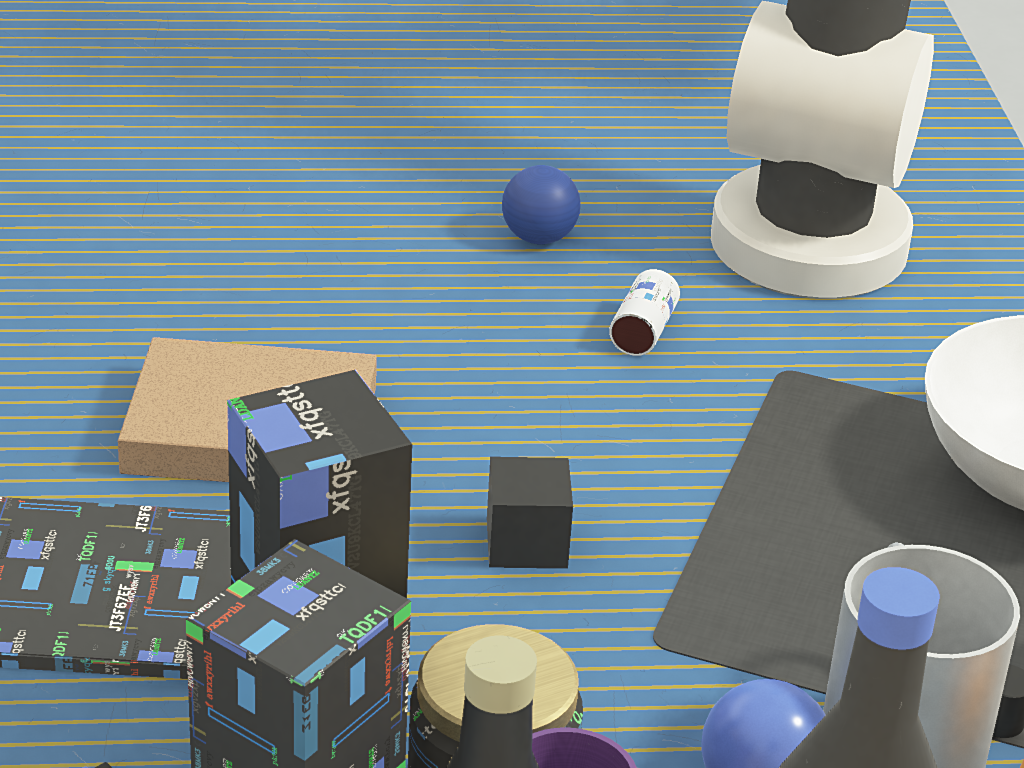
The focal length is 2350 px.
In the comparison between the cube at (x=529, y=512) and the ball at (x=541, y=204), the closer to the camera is the cube.
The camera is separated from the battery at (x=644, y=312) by one hundred fifty-eight centimetres.
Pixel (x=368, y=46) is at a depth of one hundred ninety-four centimetres.
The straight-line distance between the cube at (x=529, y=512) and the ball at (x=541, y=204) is thirty-five centimetres.
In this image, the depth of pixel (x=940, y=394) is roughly one hundred fifty centimetres.
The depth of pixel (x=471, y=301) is one hundred sixty-four centimetres.
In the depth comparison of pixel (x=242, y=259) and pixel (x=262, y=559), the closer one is pixel (x=262, y=559).
